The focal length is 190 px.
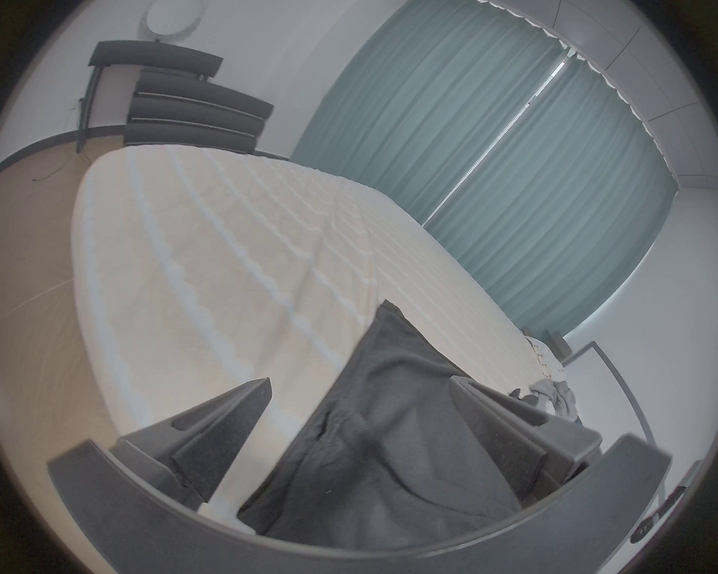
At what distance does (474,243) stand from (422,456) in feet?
5.292

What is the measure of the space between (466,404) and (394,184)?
1764 millimetres

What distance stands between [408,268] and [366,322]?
0.905 ft

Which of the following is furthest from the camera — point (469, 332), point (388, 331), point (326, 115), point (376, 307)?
point (326, 115)

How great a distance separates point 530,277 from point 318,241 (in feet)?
5.835

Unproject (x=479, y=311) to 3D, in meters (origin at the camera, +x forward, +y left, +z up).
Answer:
(0.662, -0.463, -0.093)

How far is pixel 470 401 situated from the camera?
0.070 m

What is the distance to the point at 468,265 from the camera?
1.467m

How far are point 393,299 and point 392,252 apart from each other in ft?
0.644

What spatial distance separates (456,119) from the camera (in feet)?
3.681

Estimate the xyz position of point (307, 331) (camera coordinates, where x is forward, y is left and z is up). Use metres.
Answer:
(0.190, 0.050, -0.045)

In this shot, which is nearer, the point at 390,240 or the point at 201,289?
the point at 201,289

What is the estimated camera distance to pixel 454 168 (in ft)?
4.185

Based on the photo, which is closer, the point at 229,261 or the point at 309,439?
the point at 309,439

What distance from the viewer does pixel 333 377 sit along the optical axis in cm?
17.3

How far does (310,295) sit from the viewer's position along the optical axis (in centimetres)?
22.5

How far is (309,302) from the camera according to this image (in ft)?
0.714

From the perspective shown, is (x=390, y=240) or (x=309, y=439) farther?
(x=390, y=240)

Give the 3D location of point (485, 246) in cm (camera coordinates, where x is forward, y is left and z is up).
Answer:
(136.2, -102.4, 33.2)

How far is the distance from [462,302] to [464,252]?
1.061 m

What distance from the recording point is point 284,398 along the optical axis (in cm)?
13.4

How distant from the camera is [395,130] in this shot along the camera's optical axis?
1.366 m

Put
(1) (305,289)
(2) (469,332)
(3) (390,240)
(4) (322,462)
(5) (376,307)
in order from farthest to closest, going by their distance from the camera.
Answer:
(3) (390,240), (2) (469,332), (5) (376,307), (1) (305,289), (4) (322,462)
